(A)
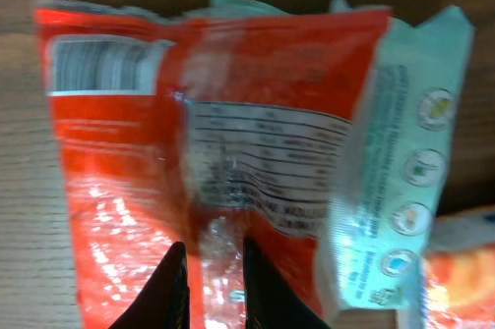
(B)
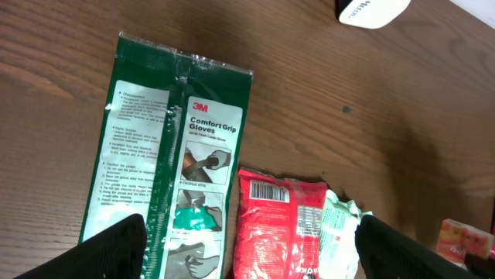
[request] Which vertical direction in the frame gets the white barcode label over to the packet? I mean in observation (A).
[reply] down
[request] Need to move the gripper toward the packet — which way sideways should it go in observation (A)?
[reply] right
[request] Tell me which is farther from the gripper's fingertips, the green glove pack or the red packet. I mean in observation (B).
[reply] red packet
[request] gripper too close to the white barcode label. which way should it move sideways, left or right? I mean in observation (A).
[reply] right
